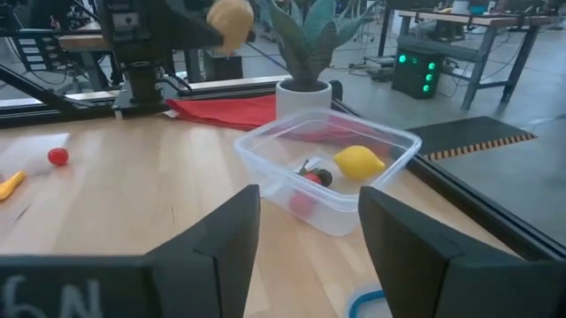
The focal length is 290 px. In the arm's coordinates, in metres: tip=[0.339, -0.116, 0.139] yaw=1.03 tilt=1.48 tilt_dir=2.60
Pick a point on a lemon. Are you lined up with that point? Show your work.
Lemon: at (360, 164)
Spot straight below the gripper: below the image
Offset right in the image ≈ 0.087 m
Offset up in the image ≈ 0.233 m
Image right, in the arm's axes = (cos(yaw), sin(yaw)) = (cos(1.03), sin(1.03)) = (0.515, 0.857)
Image up, in the arm's axes = (-sin(yaw), cos(yaw)) = (-0.857, 0.515)
Move = offset right × image right + offset up × image up = 0.087 × (0.515, 0.857) + 0.233 × (-0.857, 0.515) = (-0.155, 0.195) m
Target = tip + move = (0.339, -0.116) + (-0.155, 0.195) = (0.184, 0.079) m
Distance to move = √((-0.155)² + 0.195²) = 0.249 m
Lined up (within 0.02 m)? 0.249 ≥ 0.02, so no
